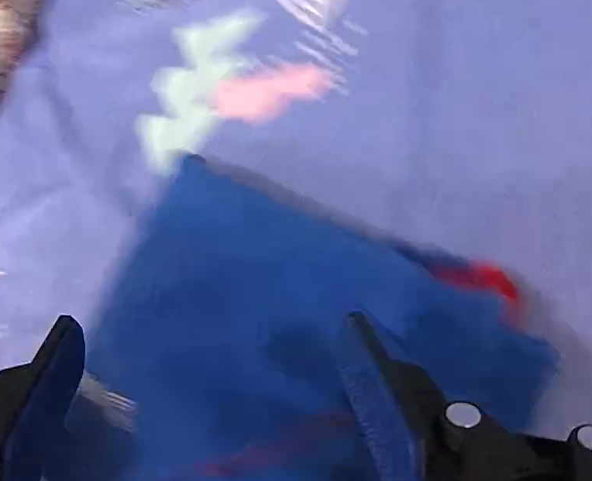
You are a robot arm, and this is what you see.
| purple bedsheet position in the image | [489, 5] |
| distance from camera to the spot at pixel [376, 20] (centimetres) | 30.7 |
